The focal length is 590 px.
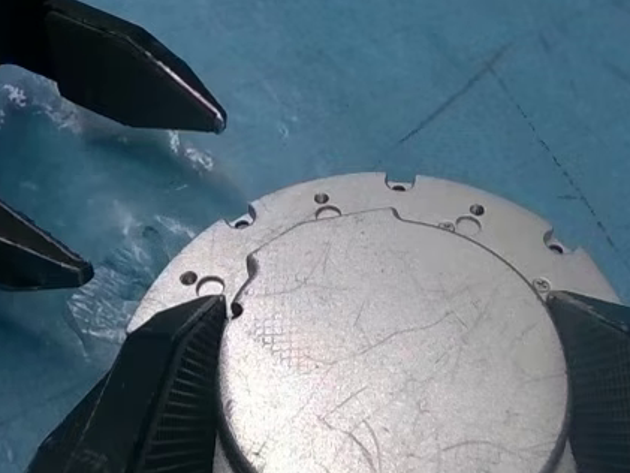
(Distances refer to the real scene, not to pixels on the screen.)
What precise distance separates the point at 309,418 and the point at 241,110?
0.129 metres

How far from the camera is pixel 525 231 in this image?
117 millimetres

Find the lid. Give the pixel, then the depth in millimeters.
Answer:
[385,368], 95 millimeters

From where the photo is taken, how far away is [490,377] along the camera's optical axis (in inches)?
3.67

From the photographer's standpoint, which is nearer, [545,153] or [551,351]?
[551,351]

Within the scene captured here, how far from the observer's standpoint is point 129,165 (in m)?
0.182

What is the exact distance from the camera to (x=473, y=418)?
0.089 meters

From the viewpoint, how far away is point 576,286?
10.9 centimetres

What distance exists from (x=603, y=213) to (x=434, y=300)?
0.099 metres

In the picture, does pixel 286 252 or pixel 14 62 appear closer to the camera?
pixel 286 252

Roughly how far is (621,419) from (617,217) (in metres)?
0.111

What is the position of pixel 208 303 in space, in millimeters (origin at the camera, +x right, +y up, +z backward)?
(-18, -11, -100)

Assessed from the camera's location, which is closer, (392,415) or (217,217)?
(392,415)

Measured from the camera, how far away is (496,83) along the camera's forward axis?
204 millimetres

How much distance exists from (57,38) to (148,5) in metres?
0.070

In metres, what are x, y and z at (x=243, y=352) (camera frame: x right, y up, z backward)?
(-0.012, -0.020, -0.099)

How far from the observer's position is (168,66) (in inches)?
6.07

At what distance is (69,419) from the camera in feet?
0.226
